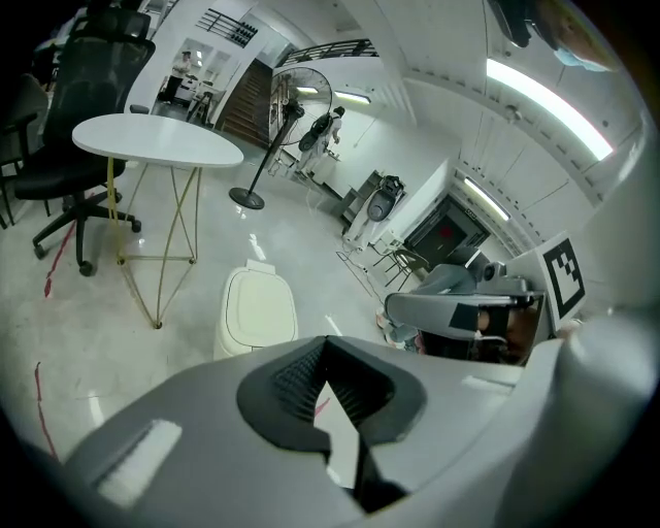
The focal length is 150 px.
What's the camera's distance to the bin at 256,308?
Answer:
38 cm
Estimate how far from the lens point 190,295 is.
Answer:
60 cm
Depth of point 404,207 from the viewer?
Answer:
288 cm
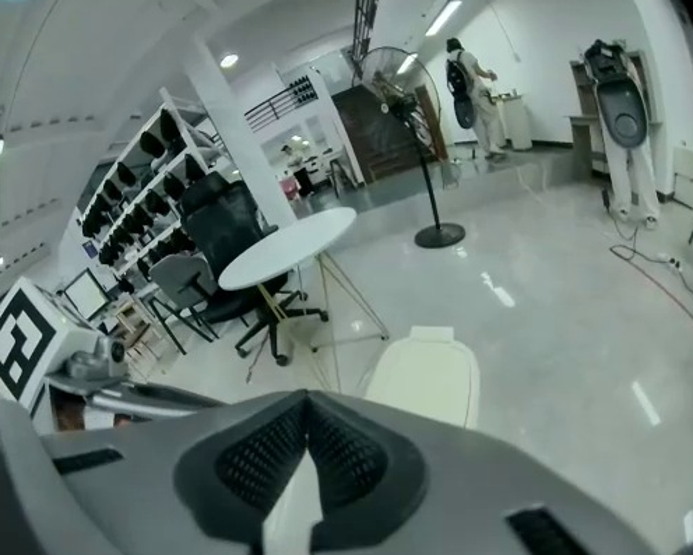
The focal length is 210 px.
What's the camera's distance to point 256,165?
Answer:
168 cm
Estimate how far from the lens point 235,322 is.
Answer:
170 cm
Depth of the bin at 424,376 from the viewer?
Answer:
40 cm
